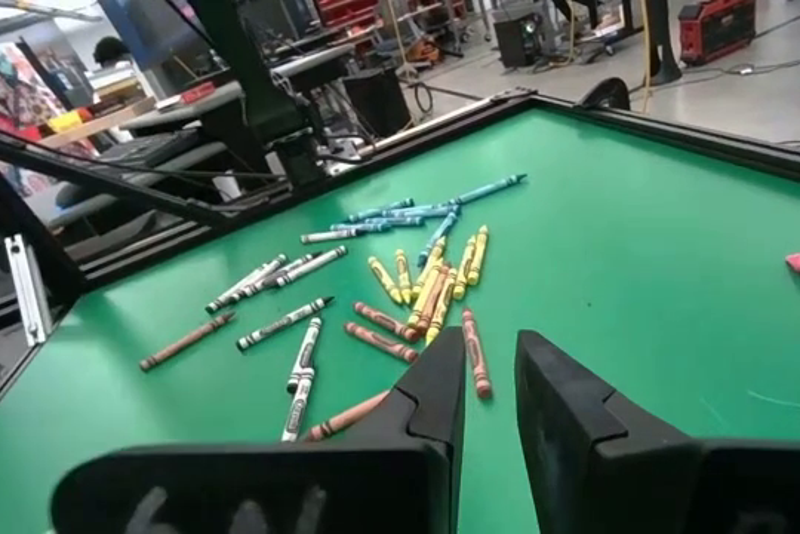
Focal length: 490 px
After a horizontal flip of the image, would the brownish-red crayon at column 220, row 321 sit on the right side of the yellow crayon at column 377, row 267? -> yes
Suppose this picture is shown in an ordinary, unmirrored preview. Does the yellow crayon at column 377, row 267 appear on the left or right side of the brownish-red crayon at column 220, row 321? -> right
